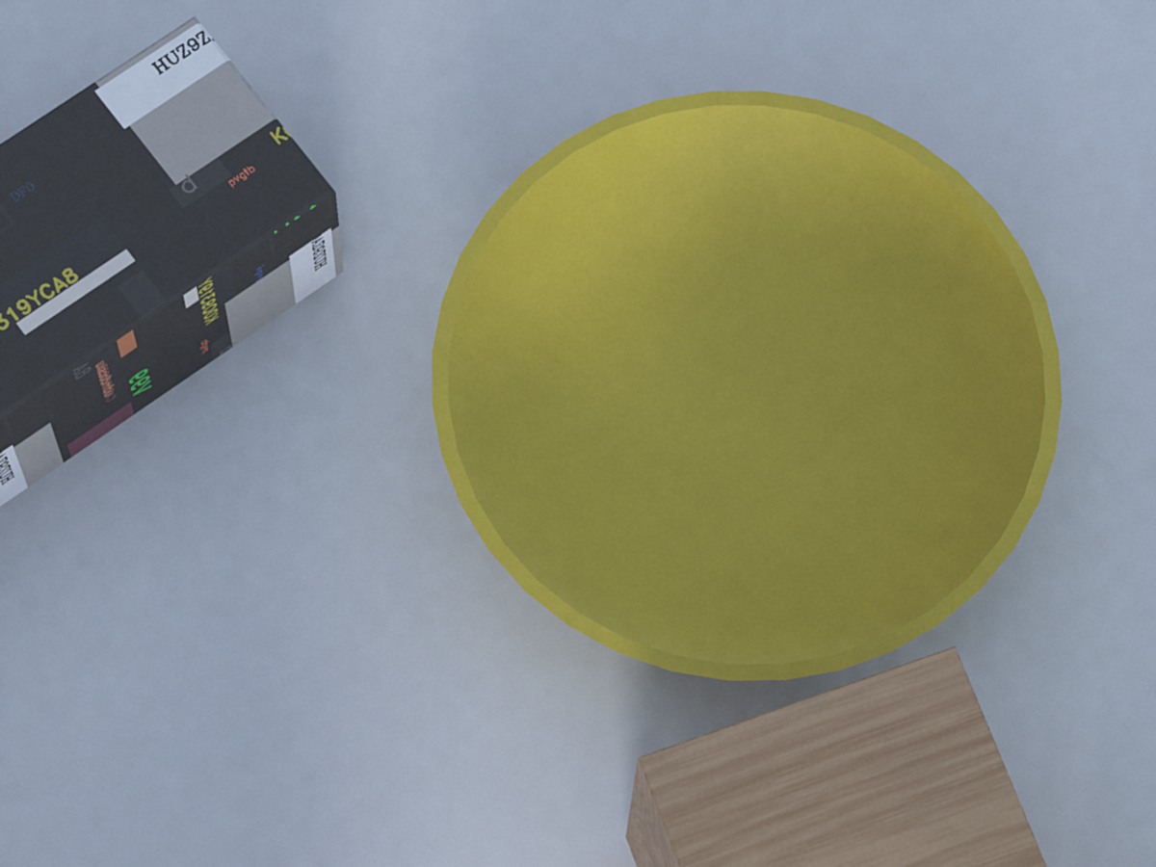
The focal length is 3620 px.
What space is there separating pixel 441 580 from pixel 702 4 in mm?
128

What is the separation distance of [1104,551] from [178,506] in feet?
0.564

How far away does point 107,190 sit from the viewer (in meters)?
0.650

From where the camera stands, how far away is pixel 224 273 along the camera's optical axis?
64.8 cm

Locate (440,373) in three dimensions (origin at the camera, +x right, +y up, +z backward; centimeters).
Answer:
(-2.5, 1.1, -65.4)

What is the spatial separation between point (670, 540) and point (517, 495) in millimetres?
30

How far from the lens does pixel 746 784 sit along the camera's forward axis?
597 mm

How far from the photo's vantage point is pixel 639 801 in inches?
24.25

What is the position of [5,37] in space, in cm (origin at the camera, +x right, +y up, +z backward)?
(-11.1, 7.7, -70.3)

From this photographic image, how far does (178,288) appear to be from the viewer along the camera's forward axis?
2.112 feet

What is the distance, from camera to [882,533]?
0.666 metres

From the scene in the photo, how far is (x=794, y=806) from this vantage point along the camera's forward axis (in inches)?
23.46

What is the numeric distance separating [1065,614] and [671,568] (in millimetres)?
73

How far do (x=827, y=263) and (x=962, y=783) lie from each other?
12.6 cm

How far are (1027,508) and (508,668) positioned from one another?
0.099 meters

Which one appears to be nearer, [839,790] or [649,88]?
[839,790]

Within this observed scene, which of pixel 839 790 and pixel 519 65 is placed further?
pixel 519 65

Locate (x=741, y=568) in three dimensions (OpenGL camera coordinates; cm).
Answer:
(3.0, -2.5, -66.5)

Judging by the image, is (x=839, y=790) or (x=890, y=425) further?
(x=890, y=425)

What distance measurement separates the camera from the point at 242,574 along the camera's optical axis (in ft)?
2.187

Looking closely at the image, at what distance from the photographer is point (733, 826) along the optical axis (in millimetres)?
595
